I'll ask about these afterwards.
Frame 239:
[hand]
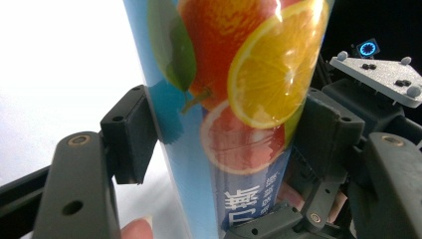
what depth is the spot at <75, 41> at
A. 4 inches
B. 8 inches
B
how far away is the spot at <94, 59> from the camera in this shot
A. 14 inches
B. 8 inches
B
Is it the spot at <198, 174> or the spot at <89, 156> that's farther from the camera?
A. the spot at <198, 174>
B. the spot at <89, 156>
A
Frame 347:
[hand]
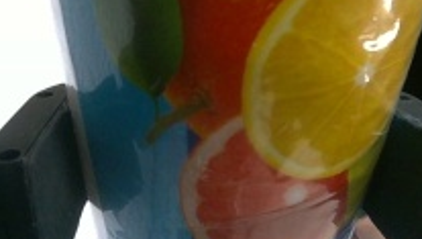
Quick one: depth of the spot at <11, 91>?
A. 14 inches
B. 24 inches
A
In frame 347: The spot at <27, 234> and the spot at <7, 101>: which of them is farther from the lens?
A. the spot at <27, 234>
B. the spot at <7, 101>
B
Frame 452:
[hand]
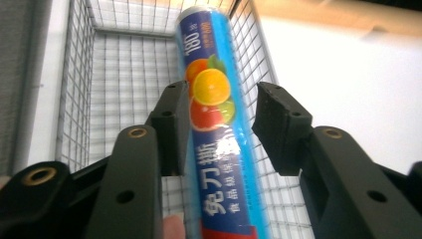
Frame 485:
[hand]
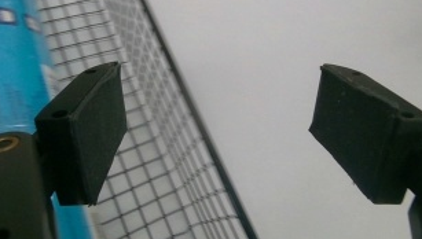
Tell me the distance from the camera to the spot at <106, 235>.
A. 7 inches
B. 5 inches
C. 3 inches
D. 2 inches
A
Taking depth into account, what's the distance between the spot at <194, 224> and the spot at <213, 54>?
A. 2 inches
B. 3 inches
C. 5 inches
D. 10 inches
C
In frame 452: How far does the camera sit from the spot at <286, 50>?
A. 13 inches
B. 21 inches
A
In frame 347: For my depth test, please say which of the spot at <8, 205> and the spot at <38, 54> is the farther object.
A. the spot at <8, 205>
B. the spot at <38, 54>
B
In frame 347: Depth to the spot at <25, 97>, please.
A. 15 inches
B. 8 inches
A
